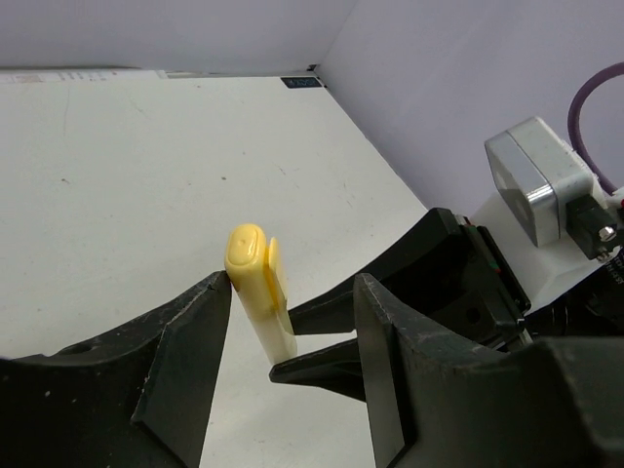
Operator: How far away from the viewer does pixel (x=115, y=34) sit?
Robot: 56.9 centimeters.
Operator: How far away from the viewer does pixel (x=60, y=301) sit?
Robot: 38.2 centimeters.
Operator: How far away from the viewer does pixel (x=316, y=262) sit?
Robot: 57.1 centimeters.
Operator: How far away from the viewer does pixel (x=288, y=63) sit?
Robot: 86.0 centimeters.
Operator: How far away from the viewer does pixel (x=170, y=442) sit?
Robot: 8.5 centimeters.
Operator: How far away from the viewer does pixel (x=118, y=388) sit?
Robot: 6.2 centimeters.
